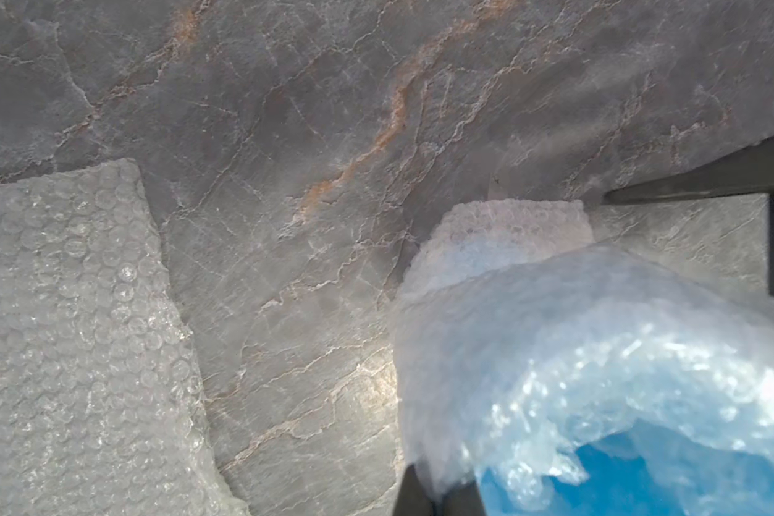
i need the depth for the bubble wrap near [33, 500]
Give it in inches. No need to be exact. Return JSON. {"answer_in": 10}
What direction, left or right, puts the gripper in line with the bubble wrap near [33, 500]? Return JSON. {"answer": "left"}
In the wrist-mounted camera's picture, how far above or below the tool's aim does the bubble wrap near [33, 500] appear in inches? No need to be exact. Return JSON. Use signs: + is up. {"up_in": -6}
